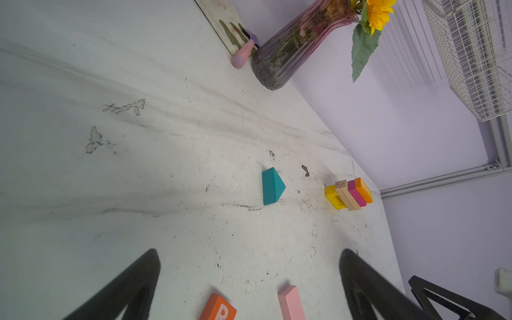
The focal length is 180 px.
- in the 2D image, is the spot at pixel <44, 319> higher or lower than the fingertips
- lower
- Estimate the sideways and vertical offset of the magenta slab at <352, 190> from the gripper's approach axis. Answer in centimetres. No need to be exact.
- right 24 cm, then down 17 cm
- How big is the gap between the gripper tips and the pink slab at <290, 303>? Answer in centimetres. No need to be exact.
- 22 cm
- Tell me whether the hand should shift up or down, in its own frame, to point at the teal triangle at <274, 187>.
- down
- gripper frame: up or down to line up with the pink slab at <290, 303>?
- down
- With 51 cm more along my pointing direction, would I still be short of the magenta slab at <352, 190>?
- no
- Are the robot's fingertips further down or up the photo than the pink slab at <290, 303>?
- up
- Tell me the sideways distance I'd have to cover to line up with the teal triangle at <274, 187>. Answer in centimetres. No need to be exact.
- right 4 cm
